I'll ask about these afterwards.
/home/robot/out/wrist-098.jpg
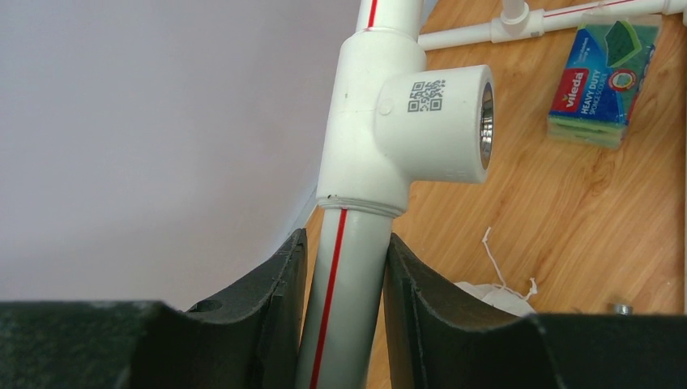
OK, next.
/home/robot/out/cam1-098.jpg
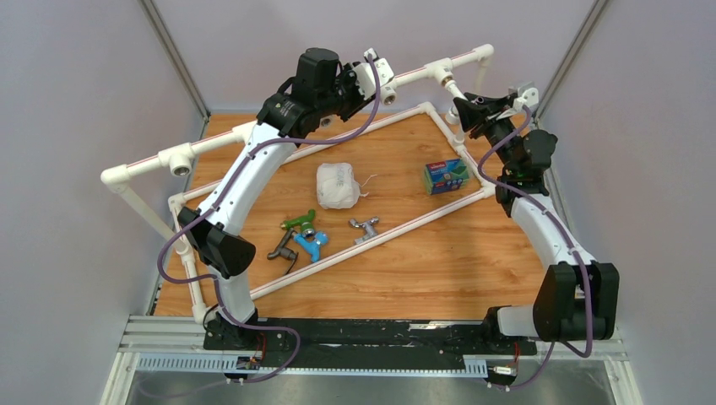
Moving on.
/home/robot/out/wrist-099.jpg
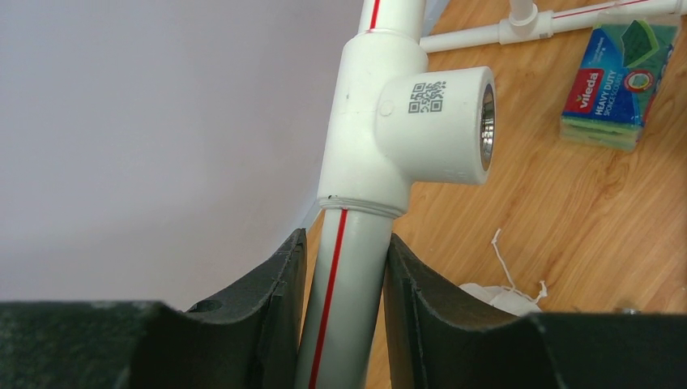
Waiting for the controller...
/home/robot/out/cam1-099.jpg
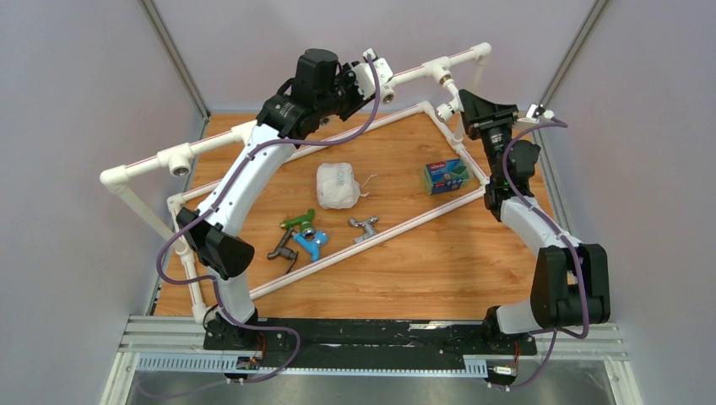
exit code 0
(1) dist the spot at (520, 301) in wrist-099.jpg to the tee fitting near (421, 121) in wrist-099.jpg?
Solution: Somewhere around 14.3 in.
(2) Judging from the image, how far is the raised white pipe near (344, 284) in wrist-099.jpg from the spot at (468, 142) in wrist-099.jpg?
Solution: About 2.3 in, straight-line.
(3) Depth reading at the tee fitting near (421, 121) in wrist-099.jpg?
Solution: 4.1 in from the camera.
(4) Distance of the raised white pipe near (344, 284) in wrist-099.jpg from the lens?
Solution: Looks like 4.4 in.
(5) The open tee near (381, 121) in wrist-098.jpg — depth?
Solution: Maybe 4.4 in.
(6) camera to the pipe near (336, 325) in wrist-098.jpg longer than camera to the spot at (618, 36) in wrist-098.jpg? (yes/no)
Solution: no
